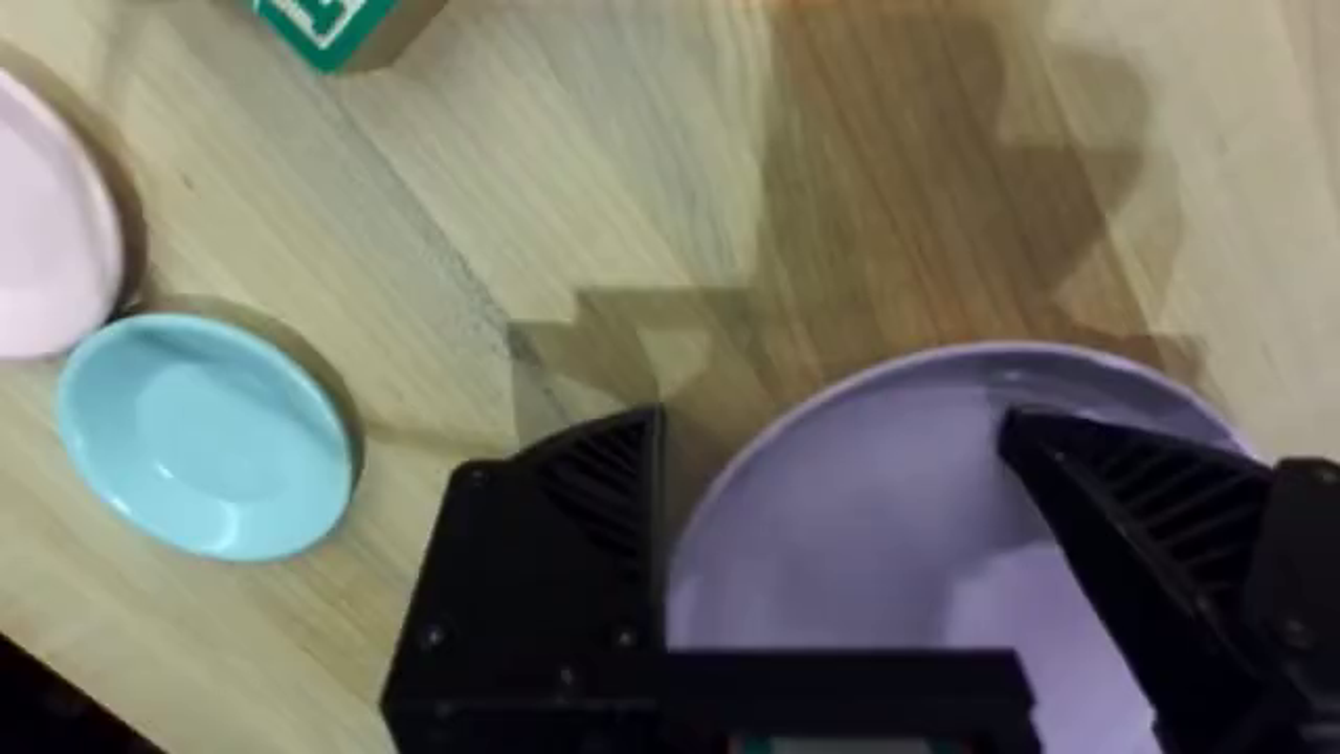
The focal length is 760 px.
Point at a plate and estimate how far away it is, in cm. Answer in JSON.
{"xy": [202, 426], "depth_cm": 21.7}
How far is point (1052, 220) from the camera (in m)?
0.188
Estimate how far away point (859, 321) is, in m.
0.199
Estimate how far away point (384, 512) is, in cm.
23.4
